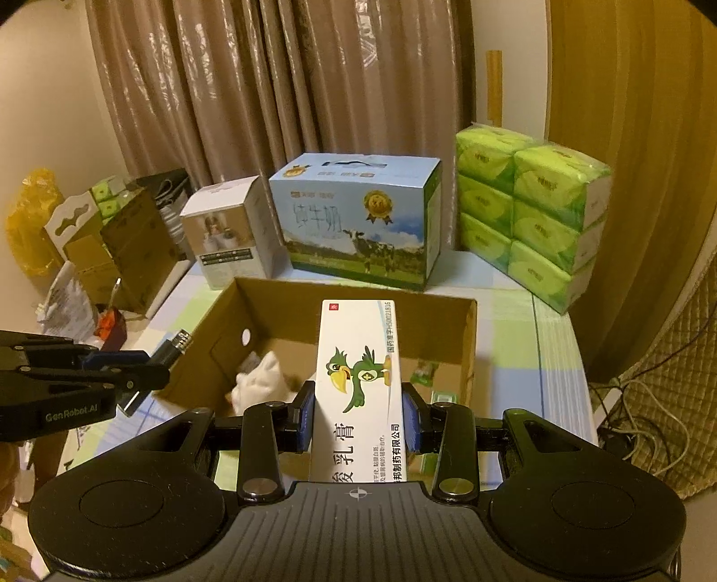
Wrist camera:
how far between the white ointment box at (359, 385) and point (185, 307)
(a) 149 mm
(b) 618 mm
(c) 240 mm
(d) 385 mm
(b)
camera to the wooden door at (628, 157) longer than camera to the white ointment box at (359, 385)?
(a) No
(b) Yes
(b)
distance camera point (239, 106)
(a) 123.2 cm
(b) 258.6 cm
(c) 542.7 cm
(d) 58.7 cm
(a)
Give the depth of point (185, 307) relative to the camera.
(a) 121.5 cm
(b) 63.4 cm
(b)
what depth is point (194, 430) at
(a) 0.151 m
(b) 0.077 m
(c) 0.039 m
(b)
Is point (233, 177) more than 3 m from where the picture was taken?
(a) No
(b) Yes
(a)
